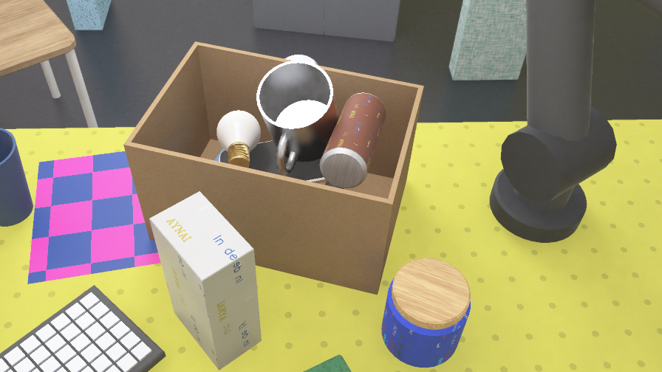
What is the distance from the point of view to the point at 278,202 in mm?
714

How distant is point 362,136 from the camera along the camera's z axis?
719mm

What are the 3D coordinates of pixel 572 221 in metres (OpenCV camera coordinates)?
(0.311, 0.046, 0.840)

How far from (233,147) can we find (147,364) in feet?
0.854

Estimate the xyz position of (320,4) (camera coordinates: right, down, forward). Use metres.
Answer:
(-0.042, -0.719, 2.579)

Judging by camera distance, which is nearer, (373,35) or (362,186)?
(362,186)

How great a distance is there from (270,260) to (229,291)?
169 mm

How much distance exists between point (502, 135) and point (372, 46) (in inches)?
67.71

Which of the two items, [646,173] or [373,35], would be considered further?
[373,35]

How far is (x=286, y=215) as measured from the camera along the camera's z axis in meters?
0.726

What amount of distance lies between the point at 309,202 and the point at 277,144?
103 millimetres

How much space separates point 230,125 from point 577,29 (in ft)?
1.319

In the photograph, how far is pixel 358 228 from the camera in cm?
71.0

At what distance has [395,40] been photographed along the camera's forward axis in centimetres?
267.9

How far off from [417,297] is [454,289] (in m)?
0.041

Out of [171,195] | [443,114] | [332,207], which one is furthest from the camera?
[443,114]

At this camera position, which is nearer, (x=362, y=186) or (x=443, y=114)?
(x=362, y=186)

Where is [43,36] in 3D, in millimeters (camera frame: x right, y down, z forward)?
(-814, -423, 1840)

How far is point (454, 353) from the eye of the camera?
0.744m

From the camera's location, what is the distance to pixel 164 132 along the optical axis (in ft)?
2.609

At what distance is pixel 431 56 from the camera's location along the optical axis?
8.574ft

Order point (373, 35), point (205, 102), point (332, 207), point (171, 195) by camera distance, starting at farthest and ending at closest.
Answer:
point (373, 35)
point (205, 102)
point (171, 195)
point (332, 207)

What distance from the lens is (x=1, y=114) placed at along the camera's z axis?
7.506 ft
